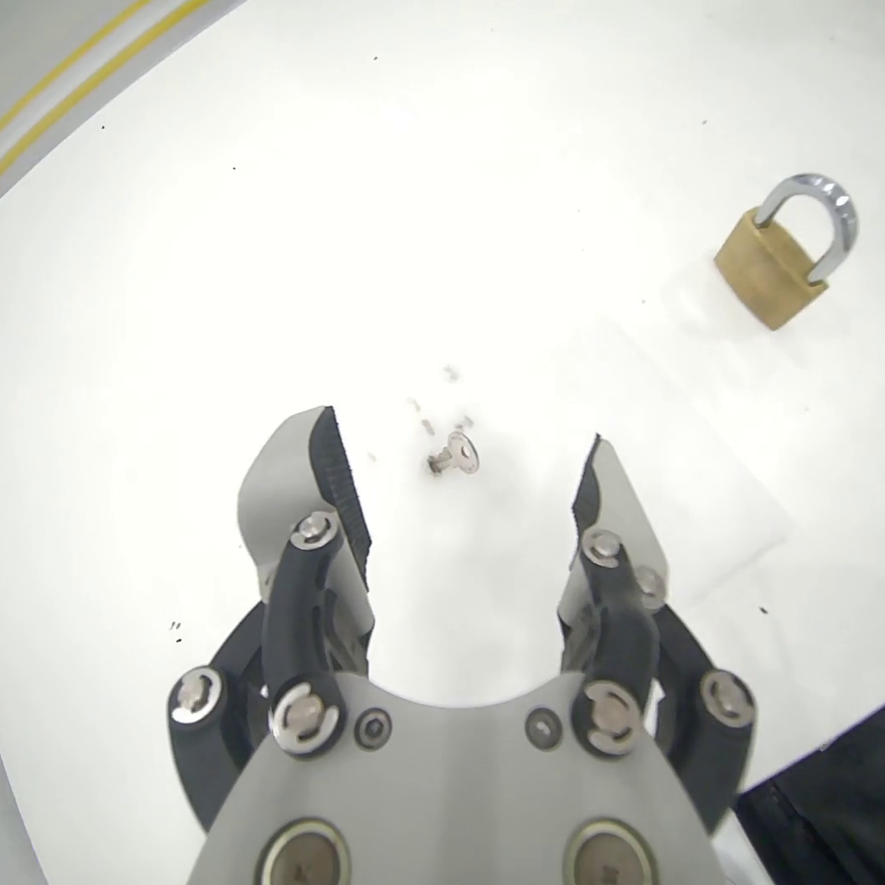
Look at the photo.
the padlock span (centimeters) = 5.8
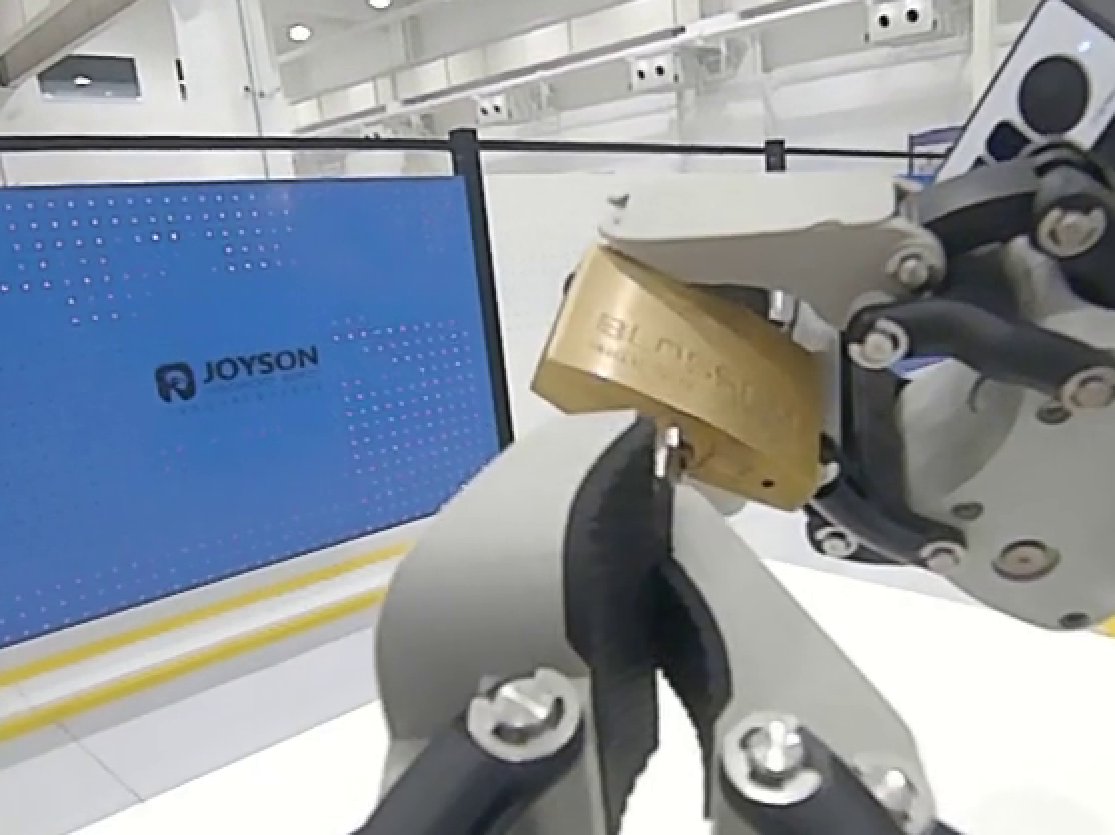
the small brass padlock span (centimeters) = 5.0
